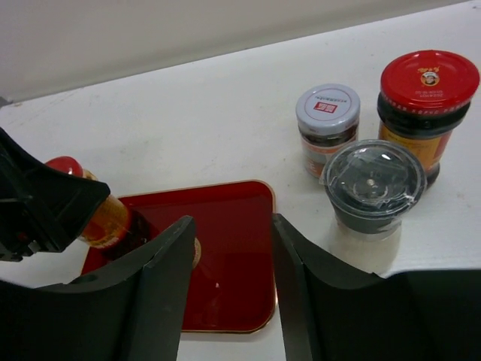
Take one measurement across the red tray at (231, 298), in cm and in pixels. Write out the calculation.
True span ≈ 16.8 cm
Edges: (196, 188), (214, 331)
Span in pixels = sqrt((214 - 196)^2 + (331 - 188)^2) = 144 px
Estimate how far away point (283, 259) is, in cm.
10.4
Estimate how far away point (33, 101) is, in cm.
67.7
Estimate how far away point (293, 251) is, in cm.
9.4
